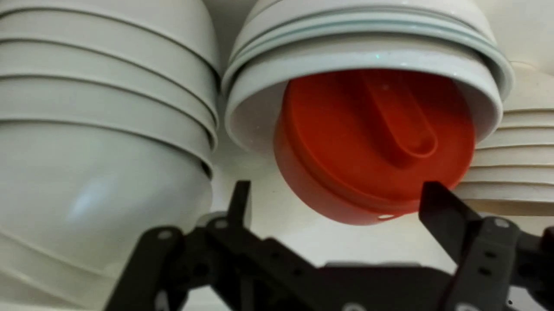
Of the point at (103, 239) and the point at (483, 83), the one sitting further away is the point at (483, 83).
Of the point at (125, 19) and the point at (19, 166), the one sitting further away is the point at (125, 19).
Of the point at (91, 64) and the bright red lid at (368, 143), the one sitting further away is the bright red lid at (368, 143).
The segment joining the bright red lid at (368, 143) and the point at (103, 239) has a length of 5 inches.
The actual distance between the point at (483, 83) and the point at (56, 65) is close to 8 inches.
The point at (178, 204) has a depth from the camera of 7 inches.
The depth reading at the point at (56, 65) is 6 inches.
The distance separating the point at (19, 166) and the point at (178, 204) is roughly 3 inches.
